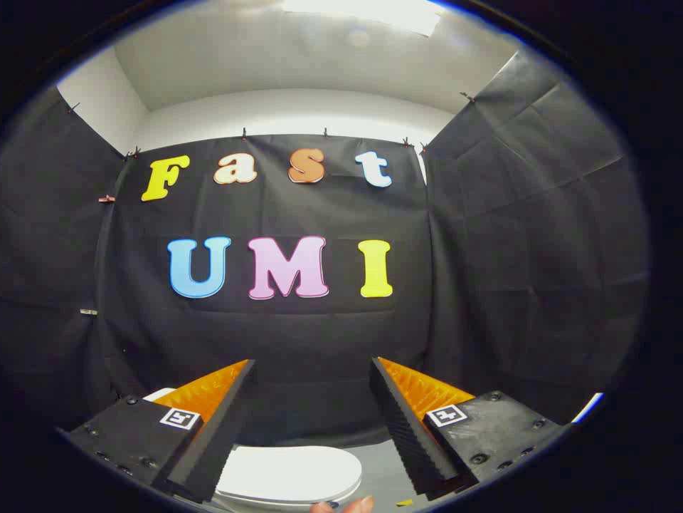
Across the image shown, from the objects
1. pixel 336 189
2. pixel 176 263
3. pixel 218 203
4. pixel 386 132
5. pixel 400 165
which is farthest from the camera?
pixel 386 132

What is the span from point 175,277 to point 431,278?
125.5cm

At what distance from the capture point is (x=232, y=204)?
101.3 centimetres

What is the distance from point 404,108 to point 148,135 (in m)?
2.155

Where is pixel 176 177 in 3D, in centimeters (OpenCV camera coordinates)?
(-89.6, -52.5, 98.2)

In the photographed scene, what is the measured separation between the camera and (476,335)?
2.775 feet

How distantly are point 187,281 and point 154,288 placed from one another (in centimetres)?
19.0

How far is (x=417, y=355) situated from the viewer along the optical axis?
1.059m

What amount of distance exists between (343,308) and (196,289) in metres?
0.658

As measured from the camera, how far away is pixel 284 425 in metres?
0.799

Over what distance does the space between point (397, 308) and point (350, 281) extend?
280mm

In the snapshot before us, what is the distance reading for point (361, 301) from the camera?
103.2 centimetres

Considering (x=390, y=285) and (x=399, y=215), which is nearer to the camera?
(x=390, y=285)

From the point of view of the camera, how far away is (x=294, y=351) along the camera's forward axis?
2.951ft

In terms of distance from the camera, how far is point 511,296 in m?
0.718

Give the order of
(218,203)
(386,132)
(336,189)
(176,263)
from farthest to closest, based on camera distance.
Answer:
1. (386,132)
2. (336,189)
3. (218,203)
4. (176,263)

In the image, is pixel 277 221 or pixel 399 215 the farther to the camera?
pixel 399 215

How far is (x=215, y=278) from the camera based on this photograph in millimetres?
898

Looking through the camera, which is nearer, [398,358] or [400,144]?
[398,358]

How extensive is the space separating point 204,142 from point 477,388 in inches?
82.40

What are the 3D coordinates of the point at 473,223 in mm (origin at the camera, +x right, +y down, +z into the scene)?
(610, -178, 942)

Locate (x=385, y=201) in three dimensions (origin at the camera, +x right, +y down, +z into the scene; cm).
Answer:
(23.8, -33.4, 120.6)

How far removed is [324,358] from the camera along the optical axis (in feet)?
3.035
